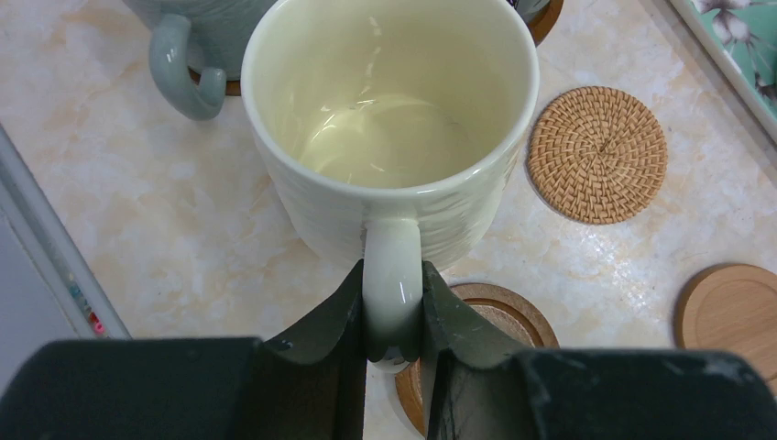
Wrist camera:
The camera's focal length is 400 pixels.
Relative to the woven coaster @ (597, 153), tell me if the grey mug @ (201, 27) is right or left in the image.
left
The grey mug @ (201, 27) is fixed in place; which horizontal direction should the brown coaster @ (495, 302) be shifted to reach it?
left
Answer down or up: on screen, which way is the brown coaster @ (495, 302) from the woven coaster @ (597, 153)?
down
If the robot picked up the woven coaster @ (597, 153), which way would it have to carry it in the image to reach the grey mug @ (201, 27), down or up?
up
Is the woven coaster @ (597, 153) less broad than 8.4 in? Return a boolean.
true
